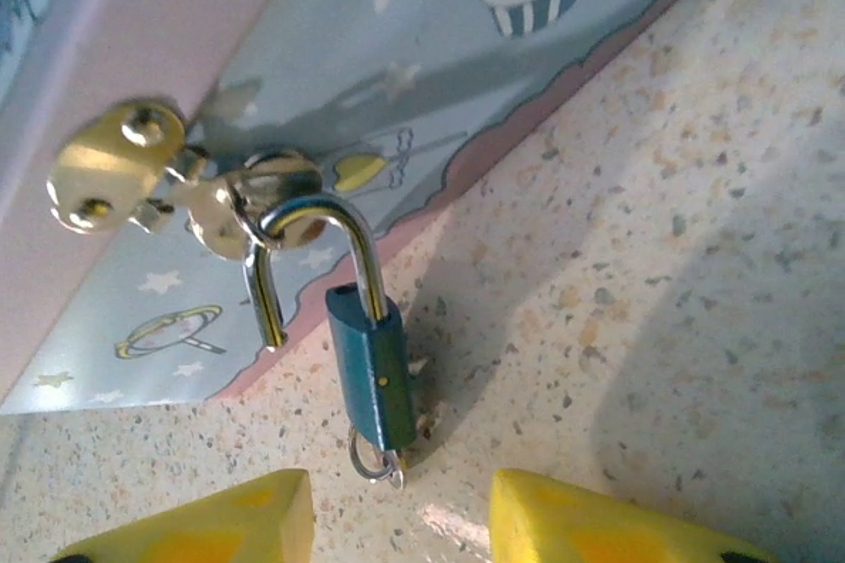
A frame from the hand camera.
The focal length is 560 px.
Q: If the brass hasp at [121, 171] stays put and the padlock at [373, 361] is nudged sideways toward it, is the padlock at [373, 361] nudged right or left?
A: left
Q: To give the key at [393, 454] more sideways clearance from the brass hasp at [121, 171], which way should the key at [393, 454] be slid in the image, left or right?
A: right
